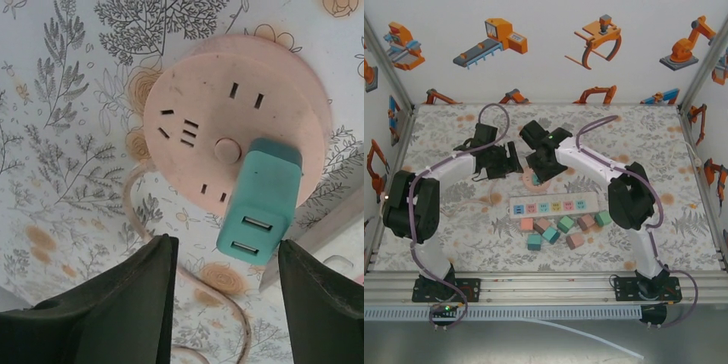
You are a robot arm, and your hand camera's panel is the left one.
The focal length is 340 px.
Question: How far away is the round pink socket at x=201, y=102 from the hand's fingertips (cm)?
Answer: 7.1

